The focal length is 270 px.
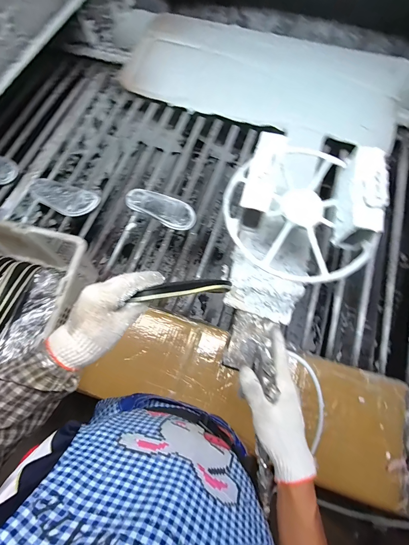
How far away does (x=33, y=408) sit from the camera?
342mm

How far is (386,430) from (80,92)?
1.456m

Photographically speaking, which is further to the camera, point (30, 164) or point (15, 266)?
point (30, 164)

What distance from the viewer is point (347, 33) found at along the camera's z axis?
1.274m

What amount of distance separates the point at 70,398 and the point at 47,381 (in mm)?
364

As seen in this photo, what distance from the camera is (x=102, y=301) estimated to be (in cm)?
33.6

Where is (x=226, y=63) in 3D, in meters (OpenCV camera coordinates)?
(0.087, -0.818, 1.052)

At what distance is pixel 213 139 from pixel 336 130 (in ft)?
1.417

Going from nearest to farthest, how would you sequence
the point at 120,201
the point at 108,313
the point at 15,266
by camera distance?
the point at 108,313, the point at 15,266, the point at 120,201

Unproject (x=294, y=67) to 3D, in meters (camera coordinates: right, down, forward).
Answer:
(0.340, -0.776, 1.014)

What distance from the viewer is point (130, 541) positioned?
7.92 inches

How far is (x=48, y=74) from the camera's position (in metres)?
1.084

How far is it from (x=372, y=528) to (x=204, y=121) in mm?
1658

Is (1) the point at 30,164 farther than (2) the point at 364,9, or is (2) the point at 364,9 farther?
(2) the point at 364,9

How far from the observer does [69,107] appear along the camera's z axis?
1.018 meters

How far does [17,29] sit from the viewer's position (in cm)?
77.6

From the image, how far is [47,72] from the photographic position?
107.8 cm

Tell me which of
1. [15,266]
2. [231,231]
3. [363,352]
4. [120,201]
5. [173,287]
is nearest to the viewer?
[173,287]

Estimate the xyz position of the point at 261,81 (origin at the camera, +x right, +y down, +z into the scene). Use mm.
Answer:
(218, -728, 1024)

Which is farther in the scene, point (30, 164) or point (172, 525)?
point (30, 164)

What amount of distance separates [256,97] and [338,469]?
3.876 ft

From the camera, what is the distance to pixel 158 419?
0.364m

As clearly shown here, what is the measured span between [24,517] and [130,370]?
0.446 metres
